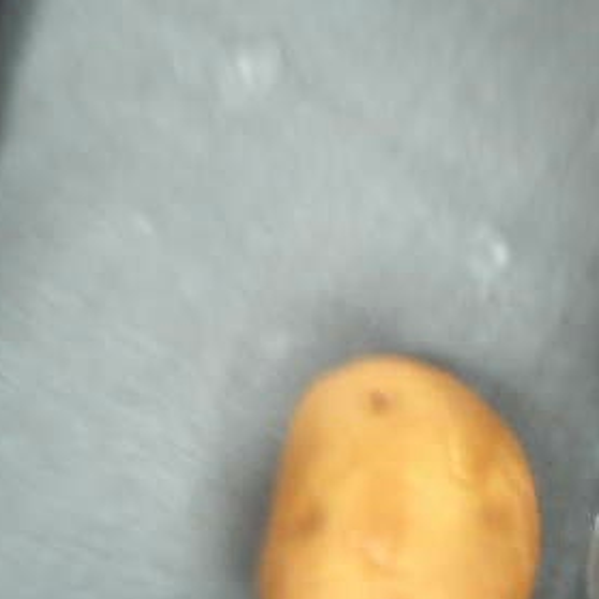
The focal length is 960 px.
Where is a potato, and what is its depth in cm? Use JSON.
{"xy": [404, 524], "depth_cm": 20.3}
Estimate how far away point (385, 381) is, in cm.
22.4
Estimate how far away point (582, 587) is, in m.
0.25
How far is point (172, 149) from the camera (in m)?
0.29
